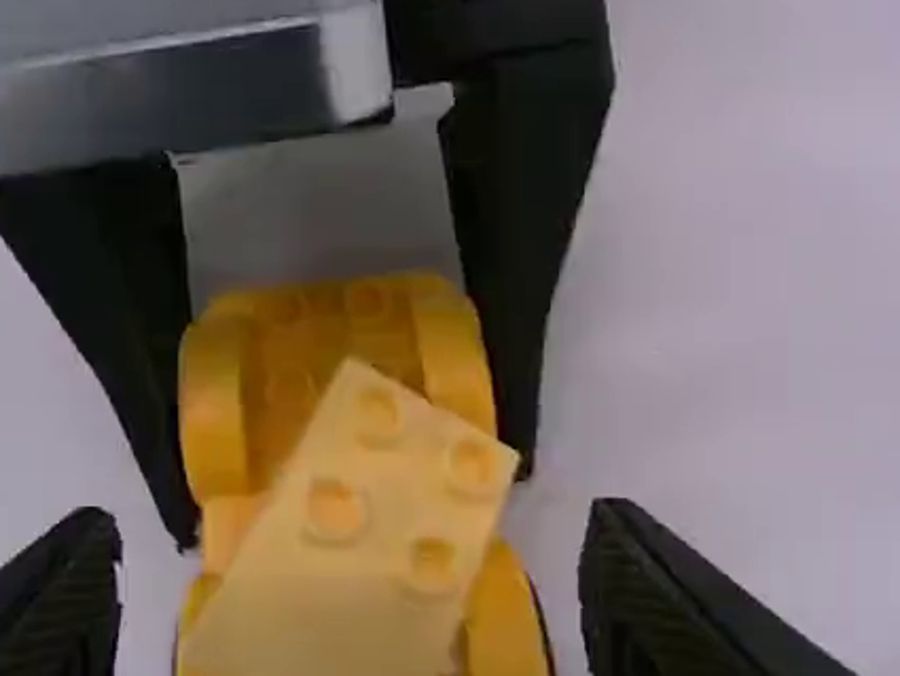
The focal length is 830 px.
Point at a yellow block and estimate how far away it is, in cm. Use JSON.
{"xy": [331, 621], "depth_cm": 11.6}
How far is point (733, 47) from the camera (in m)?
0.22
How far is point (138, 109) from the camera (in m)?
0.09
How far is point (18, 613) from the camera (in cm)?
6.8
